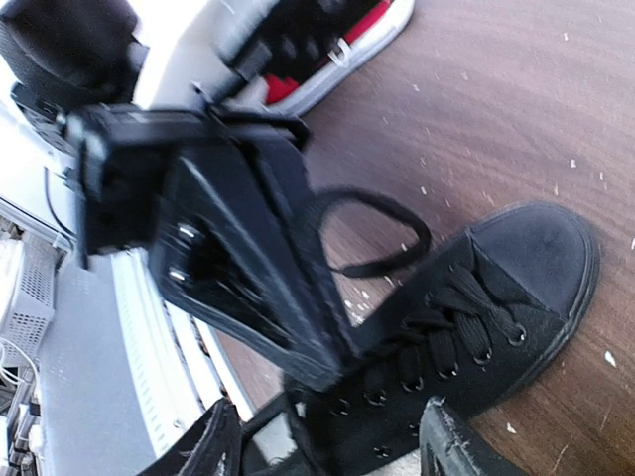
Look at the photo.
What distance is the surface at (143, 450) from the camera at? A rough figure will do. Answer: Approx. 10 in.
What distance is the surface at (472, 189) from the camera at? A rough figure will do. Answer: Approx. 8 in.
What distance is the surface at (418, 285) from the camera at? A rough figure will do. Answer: Approx. 7 in.
